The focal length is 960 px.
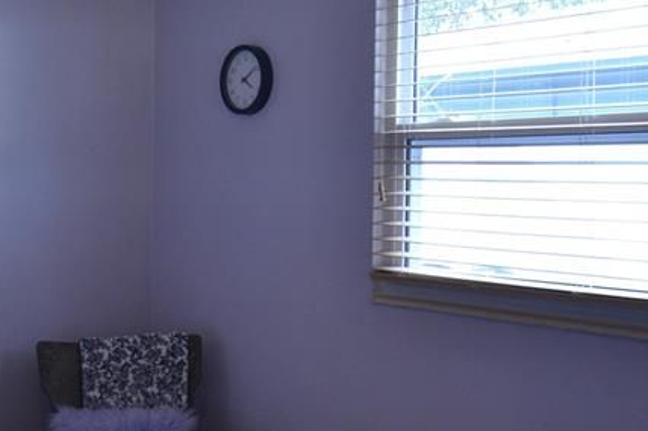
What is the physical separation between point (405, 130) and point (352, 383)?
32.2 inches

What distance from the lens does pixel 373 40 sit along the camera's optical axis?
3.04 m

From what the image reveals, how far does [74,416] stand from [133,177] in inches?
42.1

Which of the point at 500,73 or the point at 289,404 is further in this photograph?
the point at 289,404

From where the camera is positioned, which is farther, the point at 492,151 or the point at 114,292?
the point at 114,292

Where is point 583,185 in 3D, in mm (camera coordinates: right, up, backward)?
(650, 77, -2588)

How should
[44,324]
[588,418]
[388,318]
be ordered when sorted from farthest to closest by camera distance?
[44,324], [388,318], [588,418]

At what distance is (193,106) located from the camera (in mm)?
3687

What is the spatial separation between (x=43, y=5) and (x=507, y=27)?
5.72 feet

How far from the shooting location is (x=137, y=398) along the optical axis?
3.36 meters

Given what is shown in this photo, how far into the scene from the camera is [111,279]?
12.3ft

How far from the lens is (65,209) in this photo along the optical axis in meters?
3.60

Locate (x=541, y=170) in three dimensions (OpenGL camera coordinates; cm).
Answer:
(56, 12, -267)

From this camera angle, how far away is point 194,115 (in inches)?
145

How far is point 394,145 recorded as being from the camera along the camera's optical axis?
2991 millimetres

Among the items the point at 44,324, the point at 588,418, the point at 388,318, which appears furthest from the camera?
the point at 44,324

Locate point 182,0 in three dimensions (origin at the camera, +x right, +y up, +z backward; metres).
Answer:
(-0.56, 0.84, -3.73)

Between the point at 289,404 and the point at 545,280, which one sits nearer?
the point at 545,280

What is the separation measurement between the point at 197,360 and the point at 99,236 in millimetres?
652

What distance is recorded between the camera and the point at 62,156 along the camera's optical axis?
3.59 meters

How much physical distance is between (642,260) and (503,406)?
1.82 ft

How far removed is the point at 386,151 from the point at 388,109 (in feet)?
0.43

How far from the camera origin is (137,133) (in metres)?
3.82
